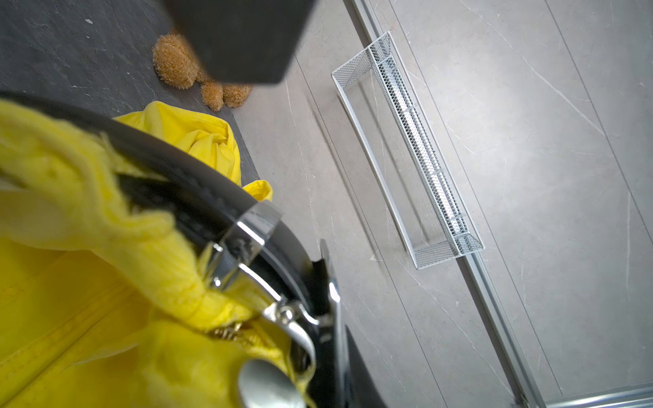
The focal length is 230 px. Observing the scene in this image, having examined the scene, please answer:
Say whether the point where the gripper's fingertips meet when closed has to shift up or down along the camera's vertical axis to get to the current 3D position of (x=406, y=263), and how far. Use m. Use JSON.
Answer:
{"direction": "down", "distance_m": 0.093}

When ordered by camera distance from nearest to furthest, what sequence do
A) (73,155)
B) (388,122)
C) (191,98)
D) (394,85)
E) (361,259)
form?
(73,155) < (191,98) < (394,85) < (388,122) < (361,259)

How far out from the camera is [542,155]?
1.667 feet

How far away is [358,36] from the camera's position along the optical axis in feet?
1.888

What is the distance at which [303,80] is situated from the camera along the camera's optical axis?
2.009 ft

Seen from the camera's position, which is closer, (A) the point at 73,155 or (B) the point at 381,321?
(A) the point at 73,155

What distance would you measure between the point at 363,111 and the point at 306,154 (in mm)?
180

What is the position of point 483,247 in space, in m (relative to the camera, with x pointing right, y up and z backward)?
(0.320, -0.076, -0.433)

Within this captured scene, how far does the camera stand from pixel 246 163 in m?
0.593

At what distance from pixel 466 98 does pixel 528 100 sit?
0.404ft

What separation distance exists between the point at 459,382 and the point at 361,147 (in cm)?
62.3

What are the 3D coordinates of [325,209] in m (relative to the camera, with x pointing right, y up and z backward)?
(0.029, -0.013, -0.625)

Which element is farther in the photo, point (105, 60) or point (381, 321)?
point (381, 321)

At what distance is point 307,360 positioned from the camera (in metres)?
0.072

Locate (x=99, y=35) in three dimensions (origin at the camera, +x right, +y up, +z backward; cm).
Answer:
(-31.9, 23.4, -33.8)

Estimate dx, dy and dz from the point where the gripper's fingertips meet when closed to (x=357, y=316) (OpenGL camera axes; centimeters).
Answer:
(11.7, -23.6, -53.2)

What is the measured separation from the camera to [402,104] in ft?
1.757

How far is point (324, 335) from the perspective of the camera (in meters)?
0.070

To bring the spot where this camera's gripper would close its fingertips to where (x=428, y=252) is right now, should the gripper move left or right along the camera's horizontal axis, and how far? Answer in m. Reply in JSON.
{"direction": "right", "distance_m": 0.265}

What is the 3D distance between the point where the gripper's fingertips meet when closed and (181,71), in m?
0.463

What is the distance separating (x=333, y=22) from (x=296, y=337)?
70.1 cm

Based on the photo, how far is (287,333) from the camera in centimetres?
7.2

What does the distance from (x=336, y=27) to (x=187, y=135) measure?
0.471 meters

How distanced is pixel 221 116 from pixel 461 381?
881mm

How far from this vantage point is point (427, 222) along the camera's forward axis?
0.576 meters

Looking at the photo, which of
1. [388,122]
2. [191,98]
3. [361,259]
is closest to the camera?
[191,98]

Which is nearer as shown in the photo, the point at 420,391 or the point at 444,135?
the point at 444,135
